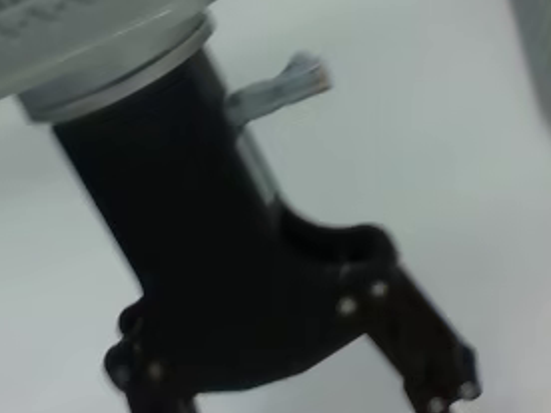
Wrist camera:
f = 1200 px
Q: I need to know which is nearer the camera, pixel (x=474, y=226) or pixel (x=168, y=6).
A: Pixel (x=168, y=6).
Q: How much distance separates the camera from pixel (x=260, y=192) (centimeters)?
A: About 33.0 centimeters.
Q: Which is more close to camera, pixel (x=316, y=400) or pixel (x=454, y=110)?
A: Pixel (x=316, y=400).
